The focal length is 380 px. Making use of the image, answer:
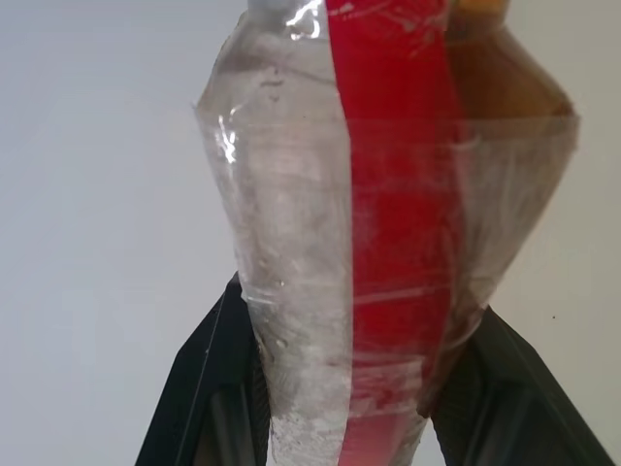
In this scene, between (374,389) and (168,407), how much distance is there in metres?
0.034

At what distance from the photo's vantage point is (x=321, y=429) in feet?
0.245

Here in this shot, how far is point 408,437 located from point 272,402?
0.027m

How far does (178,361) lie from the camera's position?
0.209ft

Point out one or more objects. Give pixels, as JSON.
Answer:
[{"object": "bottle", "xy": [389, 244]}]

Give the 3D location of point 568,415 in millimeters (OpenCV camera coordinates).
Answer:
(41, 29, 62)

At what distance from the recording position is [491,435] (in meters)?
0.065

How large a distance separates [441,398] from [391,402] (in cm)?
1.1

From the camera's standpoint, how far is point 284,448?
0.079m

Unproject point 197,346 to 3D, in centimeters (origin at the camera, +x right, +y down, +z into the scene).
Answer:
(-1.9, 1.9, 6.6)

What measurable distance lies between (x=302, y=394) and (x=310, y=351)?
1.2cm

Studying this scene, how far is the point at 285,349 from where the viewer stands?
0.067 m

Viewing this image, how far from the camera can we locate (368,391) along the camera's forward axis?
0.221 feet

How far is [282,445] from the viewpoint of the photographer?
0.079m

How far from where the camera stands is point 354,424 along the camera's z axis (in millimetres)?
71
